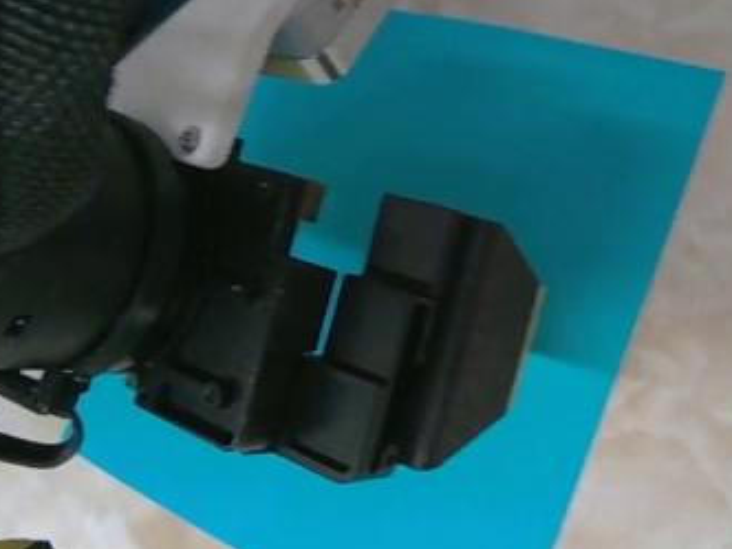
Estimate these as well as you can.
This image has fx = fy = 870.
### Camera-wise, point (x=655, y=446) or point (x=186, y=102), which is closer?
point (x=186, y=102)

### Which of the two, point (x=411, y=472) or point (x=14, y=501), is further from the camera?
point (x=14, y=501)

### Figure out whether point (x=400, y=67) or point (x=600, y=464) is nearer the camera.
point (x=600, y=464)

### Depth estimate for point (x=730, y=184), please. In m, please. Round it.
0.24

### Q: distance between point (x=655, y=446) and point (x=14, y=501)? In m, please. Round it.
0.25

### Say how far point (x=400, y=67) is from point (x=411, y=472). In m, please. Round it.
0.14

